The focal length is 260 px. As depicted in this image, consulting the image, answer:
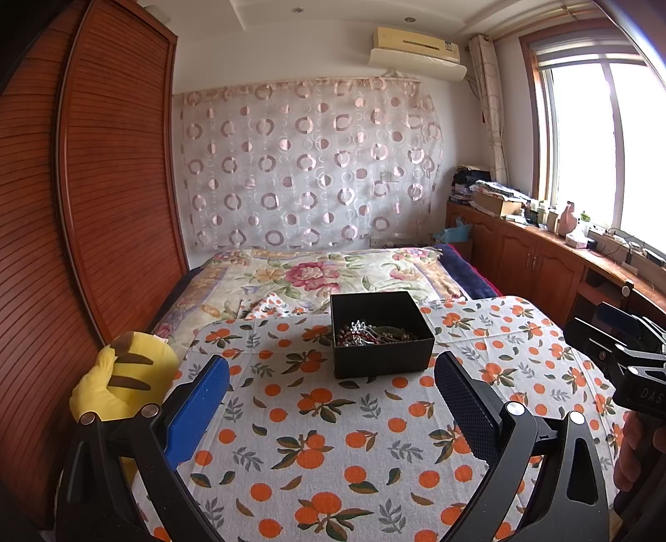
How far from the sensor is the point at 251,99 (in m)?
1.632

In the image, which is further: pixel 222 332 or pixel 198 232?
pixel 198 232

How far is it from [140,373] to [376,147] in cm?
215.9

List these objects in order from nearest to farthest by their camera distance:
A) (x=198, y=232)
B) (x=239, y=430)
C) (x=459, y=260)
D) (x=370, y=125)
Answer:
(x=239, y=430), (x=459, y=260), (x=370, y=125), (x=198, y=232)

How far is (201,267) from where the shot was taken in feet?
4.338

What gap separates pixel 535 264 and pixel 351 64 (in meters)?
2.093

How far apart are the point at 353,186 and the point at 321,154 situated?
1.260 ft

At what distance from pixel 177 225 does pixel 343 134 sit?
1.471 meters

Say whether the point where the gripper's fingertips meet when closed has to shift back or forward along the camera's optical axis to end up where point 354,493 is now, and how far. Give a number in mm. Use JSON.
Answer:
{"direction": "forward", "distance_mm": 49}

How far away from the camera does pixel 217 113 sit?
5.373 feet

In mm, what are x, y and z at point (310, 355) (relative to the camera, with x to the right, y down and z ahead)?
(-32, 104, 362)

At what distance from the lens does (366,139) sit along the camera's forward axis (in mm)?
1882

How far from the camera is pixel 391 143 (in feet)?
6.233

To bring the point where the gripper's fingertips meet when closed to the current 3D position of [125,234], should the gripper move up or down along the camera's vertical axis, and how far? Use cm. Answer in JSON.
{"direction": "up", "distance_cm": 21.8}

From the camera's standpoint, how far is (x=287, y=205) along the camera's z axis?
2069 mm

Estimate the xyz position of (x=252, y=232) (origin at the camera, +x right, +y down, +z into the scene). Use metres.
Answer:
(-0.701, -0.444, 2.135)

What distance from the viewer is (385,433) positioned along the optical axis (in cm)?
24.0

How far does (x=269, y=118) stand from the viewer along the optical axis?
1729mm

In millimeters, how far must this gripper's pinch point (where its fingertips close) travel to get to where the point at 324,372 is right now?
217

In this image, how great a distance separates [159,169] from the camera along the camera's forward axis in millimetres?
920

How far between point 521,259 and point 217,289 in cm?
175.5

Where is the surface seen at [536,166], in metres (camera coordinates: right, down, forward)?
(1.596, -0.920, 1.369)

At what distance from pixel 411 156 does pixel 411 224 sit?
62.4cm

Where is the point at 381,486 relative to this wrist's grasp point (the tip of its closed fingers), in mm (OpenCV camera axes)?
(46, 157, 53)

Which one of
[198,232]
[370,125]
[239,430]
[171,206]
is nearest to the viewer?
[239,430]

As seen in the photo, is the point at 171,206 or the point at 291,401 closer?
the point at 291,401

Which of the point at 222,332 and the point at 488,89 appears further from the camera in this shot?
the point at 488,89
